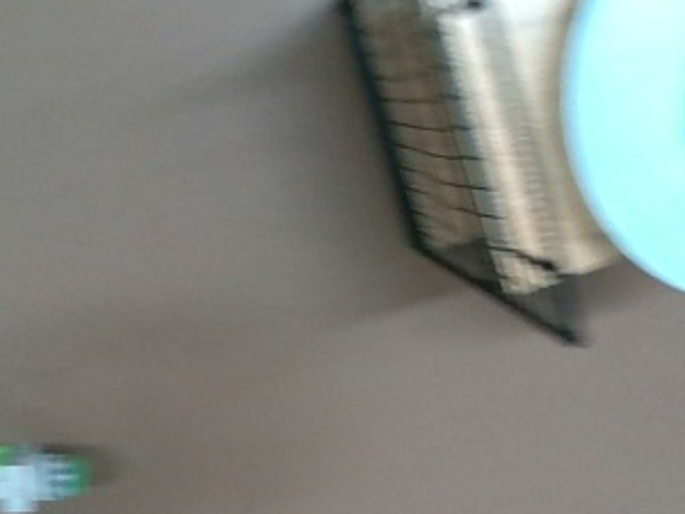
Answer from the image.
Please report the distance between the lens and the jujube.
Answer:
Not in frame.
